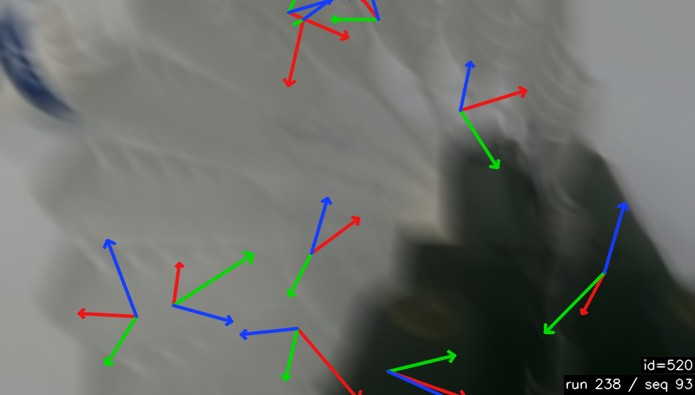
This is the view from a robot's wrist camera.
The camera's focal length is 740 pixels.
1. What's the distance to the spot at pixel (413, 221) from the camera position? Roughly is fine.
183 millimetres
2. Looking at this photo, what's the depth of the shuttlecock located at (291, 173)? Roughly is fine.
181 millimetres
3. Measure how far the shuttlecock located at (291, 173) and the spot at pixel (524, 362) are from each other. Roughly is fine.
108 millimetres
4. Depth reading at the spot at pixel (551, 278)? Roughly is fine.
86 millimetres
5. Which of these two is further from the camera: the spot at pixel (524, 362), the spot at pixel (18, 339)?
The spot at pixel (18, 339)
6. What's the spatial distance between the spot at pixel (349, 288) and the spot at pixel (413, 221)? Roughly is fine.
23 millimetres
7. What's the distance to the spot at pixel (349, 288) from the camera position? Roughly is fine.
178 millimetres
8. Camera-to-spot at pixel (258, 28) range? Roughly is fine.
153 millimetres
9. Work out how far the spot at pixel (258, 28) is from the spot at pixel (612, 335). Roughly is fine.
102 millimetres
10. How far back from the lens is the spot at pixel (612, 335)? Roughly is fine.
77 millimetres
